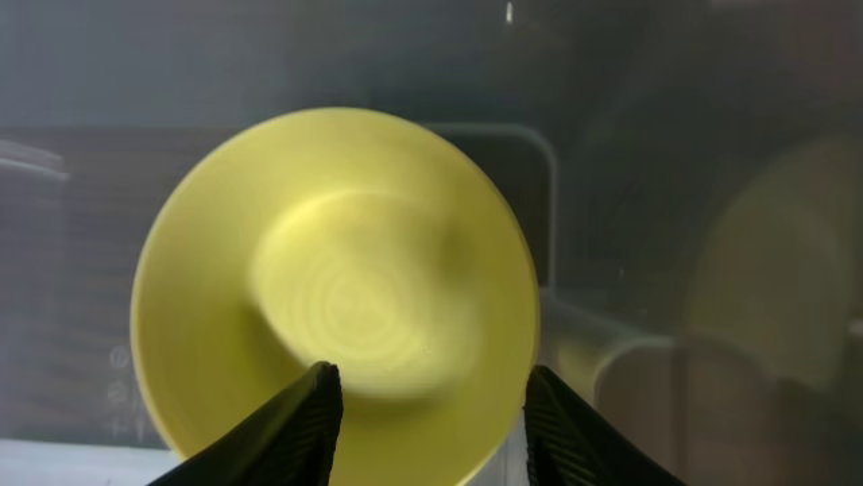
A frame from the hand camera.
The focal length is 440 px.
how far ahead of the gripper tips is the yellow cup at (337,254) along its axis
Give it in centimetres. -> ~8.0 centimeters.
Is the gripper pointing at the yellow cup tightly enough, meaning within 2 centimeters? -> No.
